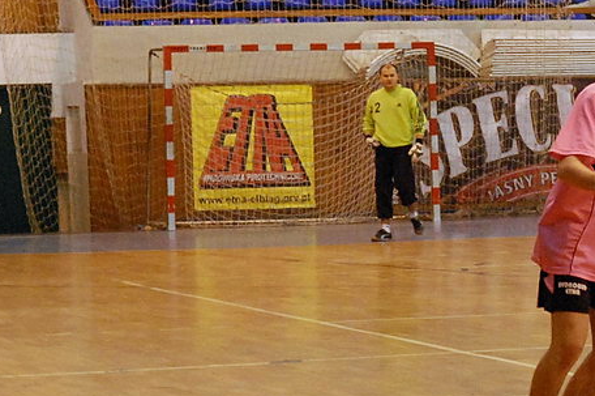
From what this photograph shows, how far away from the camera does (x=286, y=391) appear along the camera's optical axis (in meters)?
8.73

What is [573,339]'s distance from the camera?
5939 millimetres

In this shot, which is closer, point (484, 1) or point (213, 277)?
point (213, 277)

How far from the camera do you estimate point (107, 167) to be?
911 inches

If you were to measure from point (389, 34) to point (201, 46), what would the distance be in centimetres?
318

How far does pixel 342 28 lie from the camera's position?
23854 millimetres

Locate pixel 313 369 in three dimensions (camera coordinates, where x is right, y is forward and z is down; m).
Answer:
(0.09, 9.56, 0.99)

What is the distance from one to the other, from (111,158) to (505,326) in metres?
12.5

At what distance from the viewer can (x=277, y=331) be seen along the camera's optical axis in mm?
11331

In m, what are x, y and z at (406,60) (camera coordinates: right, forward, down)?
(1.58, 23.94, -1.99)

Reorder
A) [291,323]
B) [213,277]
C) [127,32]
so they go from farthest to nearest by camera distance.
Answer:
[127,32], [213,277], [291,323]

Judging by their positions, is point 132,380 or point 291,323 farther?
point 291,323

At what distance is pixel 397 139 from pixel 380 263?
346cm

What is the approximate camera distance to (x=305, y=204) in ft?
78.3

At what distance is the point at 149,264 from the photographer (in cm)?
1705

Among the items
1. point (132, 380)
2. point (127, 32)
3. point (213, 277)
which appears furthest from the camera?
point (127, 32)

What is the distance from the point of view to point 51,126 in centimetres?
2400

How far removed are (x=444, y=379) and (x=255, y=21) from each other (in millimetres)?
16118

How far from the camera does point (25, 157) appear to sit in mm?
23716

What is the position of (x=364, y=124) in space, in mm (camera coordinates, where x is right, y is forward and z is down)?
(807, 19770, -877)

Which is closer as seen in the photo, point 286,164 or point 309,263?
point 309,263

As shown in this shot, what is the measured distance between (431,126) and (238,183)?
2.98 m

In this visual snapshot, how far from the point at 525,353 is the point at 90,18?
1432 centimetres
